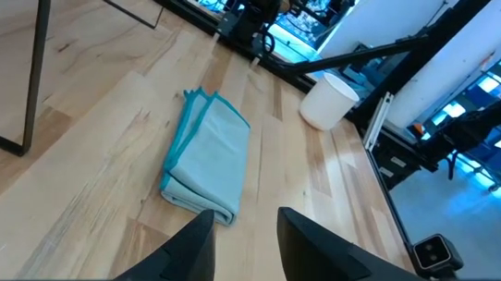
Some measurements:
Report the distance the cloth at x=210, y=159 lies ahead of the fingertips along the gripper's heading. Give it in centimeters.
~23.9 centimeters.
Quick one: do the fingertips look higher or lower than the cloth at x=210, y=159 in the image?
Lower.
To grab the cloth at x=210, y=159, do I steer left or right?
Left.
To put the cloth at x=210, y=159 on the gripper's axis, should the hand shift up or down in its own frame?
Down.
